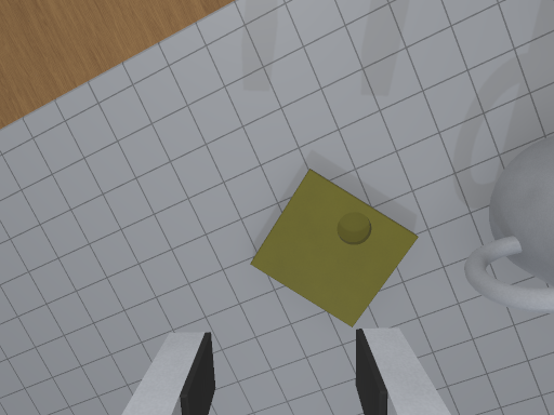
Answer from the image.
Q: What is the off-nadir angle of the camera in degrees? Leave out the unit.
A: 11
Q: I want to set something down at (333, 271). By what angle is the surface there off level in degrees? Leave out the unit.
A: 0
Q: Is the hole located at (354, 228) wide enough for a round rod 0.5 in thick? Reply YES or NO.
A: YES
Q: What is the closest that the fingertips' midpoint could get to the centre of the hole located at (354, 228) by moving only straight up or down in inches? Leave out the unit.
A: 1.8
